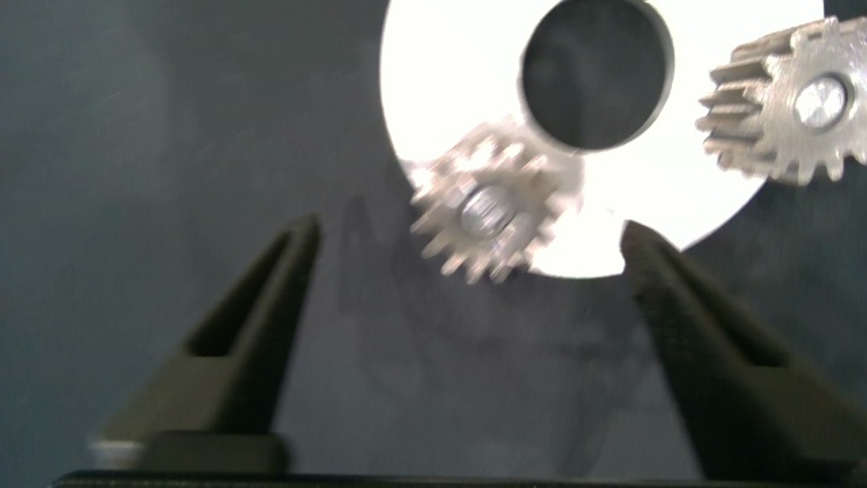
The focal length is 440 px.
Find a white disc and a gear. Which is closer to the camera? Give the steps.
White disc: at (652, 182), depth ≈ 15.4 cm
Gear: at (482, 195), depth ≈ 12.1 cm
Depths: 12.1 < 15.4
Closer to the camera: gear
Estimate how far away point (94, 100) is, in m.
0.165
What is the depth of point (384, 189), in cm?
16.8
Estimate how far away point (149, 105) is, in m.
0.164
